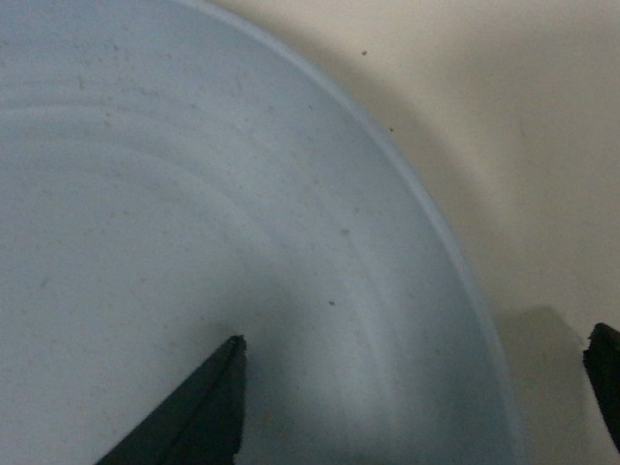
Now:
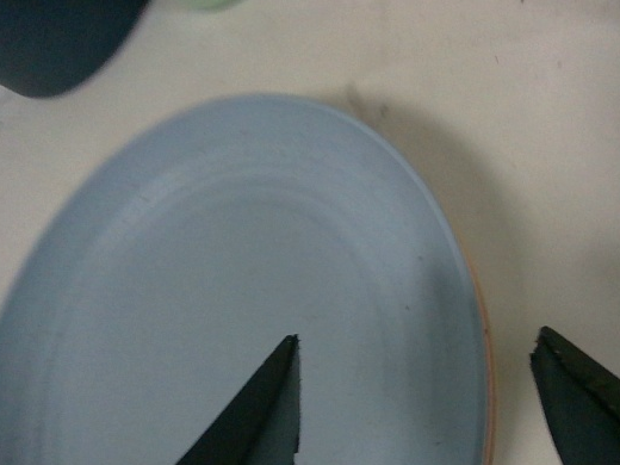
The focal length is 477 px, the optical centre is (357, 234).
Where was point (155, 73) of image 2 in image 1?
out of view
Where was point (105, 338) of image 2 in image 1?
out of view
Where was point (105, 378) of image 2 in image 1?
out of view
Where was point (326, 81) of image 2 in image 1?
out of view
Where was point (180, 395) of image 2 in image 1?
out of view
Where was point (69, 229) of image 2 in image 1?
out of view
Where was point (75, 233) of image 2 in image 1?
out of view
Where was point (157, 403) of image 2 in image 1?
out of view
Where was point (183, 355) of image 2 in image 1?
out of view
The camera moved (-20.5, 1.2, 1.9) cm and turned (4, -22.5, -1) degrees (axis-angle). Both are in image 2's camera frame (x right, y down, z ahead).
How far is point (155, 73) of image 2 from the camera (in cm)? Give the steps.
In image 1: out of view, so can't triangulate
Depth ≈ 30.8 cm
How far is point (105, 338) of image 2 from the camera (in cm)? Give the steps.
In image 1: out of view, so can't triangulate
Depth ≈ 23.3 cm
